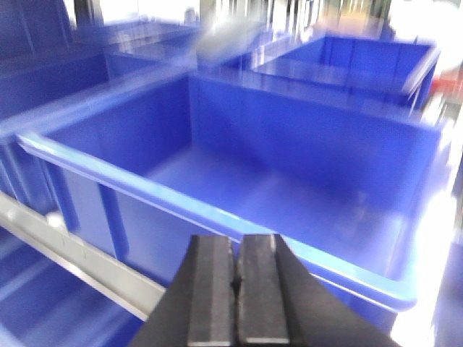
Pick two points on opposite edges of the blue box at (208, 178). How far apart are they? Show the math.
True size ≈ 45.1 cm
Opposite edges: (21, 141), (420, 220)
Size in pixels = √((420 − 21)² + (220 − 141)²) = 407 px
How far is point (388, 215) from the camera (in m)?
0.572
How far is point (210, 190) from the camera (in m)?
0.626
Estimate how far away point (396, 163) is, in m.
0.549
